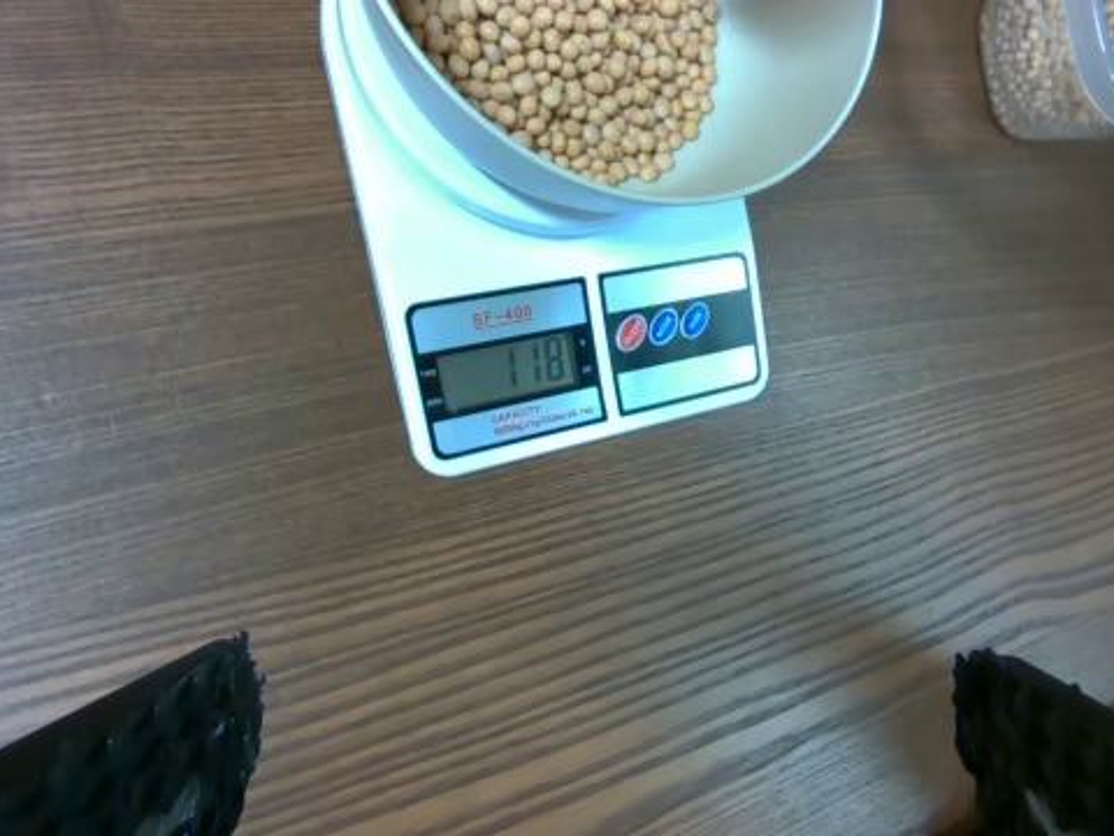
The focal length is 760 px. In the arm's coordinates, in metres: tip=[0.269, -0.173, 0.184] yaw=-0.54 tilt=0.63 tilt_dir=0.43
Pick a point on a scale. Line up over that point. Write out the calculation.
Scale: at (574, 316)
Where the gripper would land: (416, 536)
Gap right in the picture: about 0.053 m
Gap up in the picture: about 0.082 m
Picture right, in the arm's axes = (cos(yaw), sin(yaw)) = (cos(-0.54), sin(-0.54)) = (0.858, -0.514)
Picture up, in the arm's axes = (-sin(yaw), cos(yaw)) = (0.514, 0.858)
Move = gap right * picture right + gap up * picture up = 0.053 * (0.858, -0.514) + 0.082 * (0.514, 0.858) = (0.088, 0.043) m
New position = tip + move = (0.269, -0.173) + (0.088, 0.043) = (0.357, -0.130) m
Distance to move = sqrt(0.088^2 + 0.043^2) = 0.098 m
Lined up before the move (within 0.02 m)? 0.098 >= 0.02, so no
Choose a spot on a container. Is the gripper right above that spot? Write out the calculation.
Container: at (1066, 96)
Where the gripper would land: (416, 536)
Gap right in the picture: about 0.293 m
Gap up in the picture: about 0.206 m
Picture right, in the arm's axes = (cos(yaw), sin(yaw)) = (cos(-0.54), sin(-0.54)) = (0.858, -0.514)
Picture up, in the arm's axes = (-sin(yaw), cos(yaw)) = (0.514, 0.858)
Move = gap right * picture right + gap up * picture up = 0.293 * (0.858, -0.514) + 0.206 * (0.514, 0.858) = (0.357, 0.026) m
New position = tip + move = (0.269, -0.173) + (0.357, 0.026) = (0.626, -0.147) m
Distance to move = sqrt(0.357^2 + 0.026^2) = 0.358 m
Lined up (within 0.02 m)? 0.358 >= 0.02, so no
